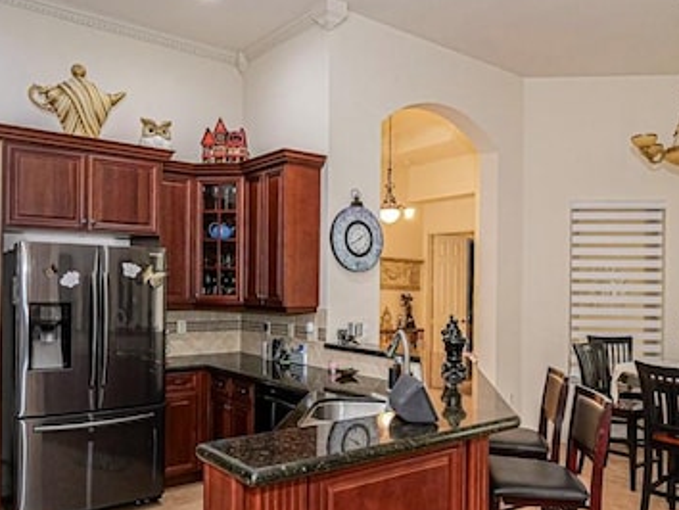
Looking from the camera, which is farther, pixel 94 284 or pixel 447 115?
pixel 447 115

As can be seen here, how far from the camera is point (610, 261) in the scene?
5.88m

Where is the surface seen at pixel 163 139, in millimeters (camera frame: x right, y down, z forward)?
(-1263, -830, 4638)

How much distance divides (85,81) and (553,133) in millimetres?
4043

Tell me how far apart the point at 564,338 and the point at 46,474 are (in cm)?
445

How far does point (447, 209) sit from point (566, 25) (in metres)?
4.37

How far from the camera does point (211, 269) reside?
490 cm

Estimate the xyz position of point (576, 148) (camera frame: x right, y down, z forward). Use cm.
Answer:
(221, -98, 592)

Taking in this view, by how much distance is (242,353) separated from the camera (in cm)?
528

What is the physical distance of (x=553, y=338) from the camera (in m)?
5.88

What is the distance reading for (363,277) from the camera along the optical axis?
473 centimetres

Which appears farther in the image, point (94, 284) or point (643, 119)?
point (643, 119)

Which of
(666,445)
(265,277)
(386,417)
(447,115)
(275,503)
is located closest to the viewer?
(275,503)

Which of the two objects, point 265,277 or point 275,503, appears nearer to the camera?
point 275,503

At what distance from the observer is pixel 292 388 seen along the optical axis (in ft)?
12.3

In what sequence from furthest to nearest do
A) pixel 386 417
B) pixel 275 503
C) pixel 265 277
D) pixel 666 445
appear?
1. pixel 265 277
2. pixel 666 445
3. pixel 386 417
4. pixel 275 503

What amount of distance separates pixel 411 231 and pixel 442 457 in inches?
302

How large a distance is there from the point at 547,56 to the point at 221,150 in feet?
9.41

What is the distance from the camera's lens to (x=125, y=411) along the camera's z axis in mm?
3989

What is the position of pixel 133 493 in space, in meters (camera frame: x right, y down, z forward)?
(-1.32, 1.54, 4.01)

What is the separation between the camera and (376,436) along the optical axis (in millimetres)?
1856

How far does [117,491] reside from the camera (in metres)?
3.95

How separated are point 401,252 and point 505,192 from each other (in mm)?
3621
